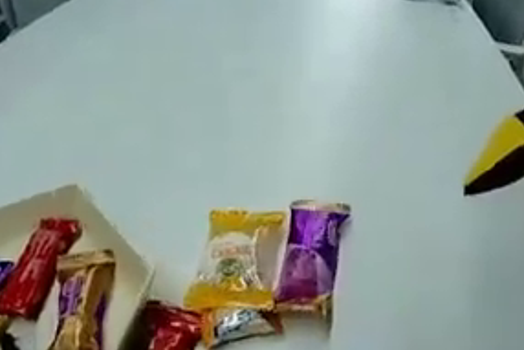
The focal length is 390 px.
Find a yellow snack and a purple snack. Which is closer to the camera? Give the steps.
Yellow snack: at (229, 283), depth ≈ 20.6 cm
Purple snack: at (316, 224), depth ≈ 22.7 cm
Comparison: 20.6 < 22.7
Closer: yellow snack
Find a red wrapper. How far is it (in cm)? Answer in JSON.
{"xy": [22, 297], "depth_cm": 20.2}
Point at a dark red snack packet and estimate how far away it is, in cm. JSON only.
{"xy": [173, 328], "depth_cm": 19.1}
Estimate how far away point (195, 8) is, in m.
0.630
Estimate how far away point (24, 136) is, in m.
0.375
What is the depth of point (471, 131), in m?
0.305
